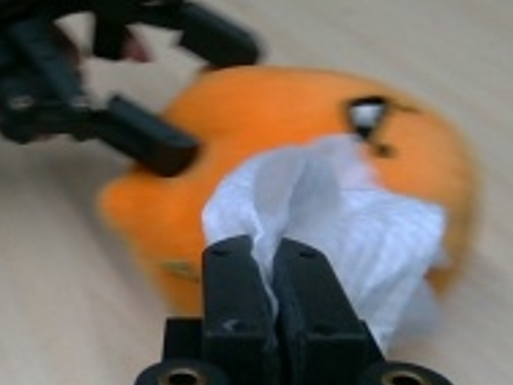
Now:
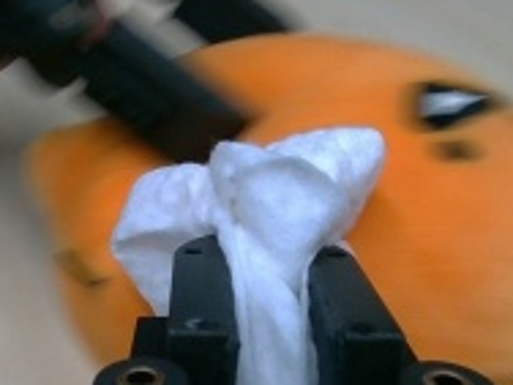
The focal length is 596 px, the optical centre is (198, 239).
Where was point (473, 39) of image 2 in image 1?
[459, 13]
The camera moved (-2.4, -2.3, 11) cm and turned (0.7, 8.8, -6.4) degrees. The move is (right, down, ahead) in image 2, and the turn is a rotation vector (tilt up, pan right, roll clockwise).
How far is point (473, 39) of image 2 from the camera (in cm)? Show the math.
In image 1: (459, 13)
Lens distortion: small
With the camera's turn undone = (459, 13) rotated by (-0.7, -8.8, 6.4) degrees = (377, 57)
Disparity in x = 377 - 473 = -96 px
Pixels from centre = 377 - 198 = 179 px
Depth = (focal length × move right - pixels from centre × move ahead) / disparity = (596 × (-2.4) - 179 × 11) / (-96) = (-1430.4 - 1969) / (-96) = -3399.4 / (-96) = 35.4 cm
